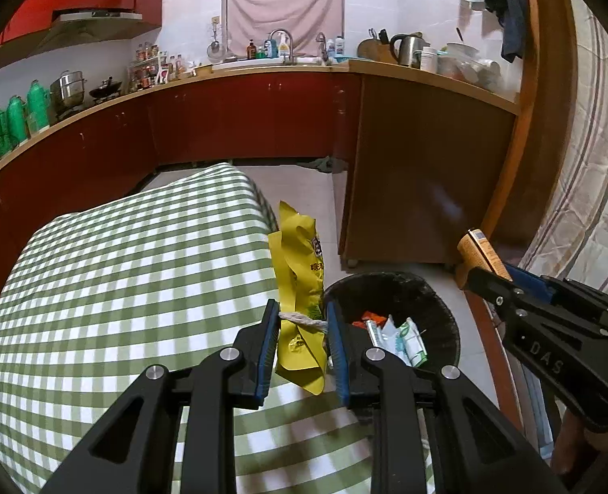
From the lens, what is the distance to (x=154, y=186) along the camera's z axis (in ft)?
5.36

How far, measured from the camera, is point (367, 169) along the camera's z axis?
0.71m

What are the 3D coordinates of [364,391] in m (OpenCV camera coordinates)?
(0.018, 0.042, 0.062)

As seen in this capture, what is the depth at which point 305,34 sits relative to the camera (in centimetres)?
156.9

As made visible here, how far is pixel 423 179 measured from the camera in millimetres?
706

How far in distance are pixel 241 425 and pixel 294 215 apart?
0.13 metres

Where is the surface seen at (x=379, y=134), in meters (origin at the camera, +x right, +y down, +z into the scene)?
(0.213, -0.318, 0.631)

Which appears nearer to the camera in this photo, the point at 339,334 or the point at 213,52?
the point at 339,334

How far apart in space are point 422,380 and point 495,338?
1.01 meters

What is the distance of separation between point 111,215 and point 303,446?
409 millimetres

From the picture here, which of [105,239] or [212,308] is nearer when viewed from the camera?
[212,308]

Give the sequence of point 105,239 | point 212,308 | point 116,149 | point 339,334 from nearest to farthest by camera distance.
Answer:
point 339,334 < point 212,308 < point 105,239 < point 116,149

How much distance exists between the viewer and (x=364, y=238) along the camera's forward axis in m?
0.89

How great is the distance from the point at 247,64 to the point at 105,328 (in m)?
2.29

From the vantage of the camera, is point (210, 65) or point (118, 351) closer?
point (118, 351)

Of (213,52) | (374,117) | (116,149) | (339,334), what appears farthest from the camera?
(213,52)

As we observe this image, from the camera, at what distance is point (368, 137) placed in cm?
64.0

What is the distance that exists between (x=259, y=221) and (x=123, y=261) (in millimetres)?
178

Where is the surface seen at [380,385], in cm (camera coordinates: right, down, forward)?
(2.3, 4.1, 6.3)

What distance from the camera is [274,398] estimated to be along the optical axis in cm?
14.2

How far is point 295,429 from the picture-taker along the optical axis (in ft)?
0.41

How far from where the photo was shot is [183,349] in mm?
164

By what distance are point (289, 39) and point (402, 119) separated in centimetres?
178.7
